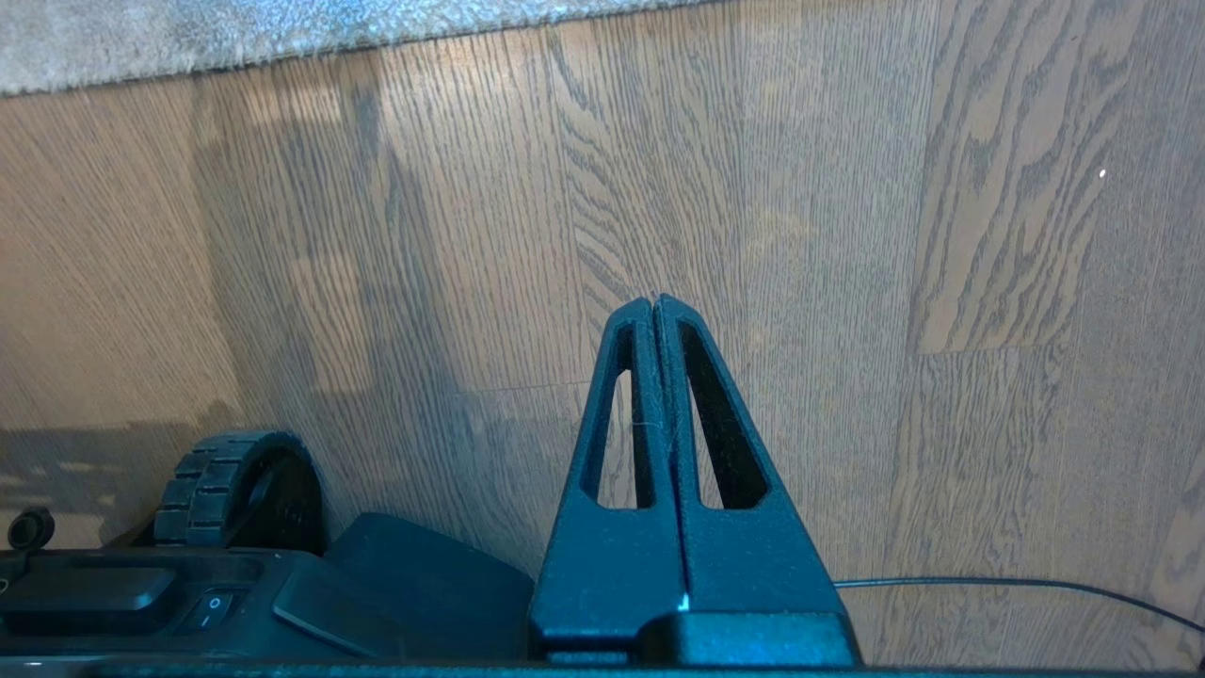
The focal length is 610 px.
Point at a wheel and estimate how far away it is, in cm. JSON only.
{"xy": [245, 492], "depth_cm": 46.0}
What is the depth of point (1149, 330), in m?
0.47
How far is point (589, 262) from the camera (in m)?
0.46
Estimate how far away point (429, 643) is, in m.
0.41
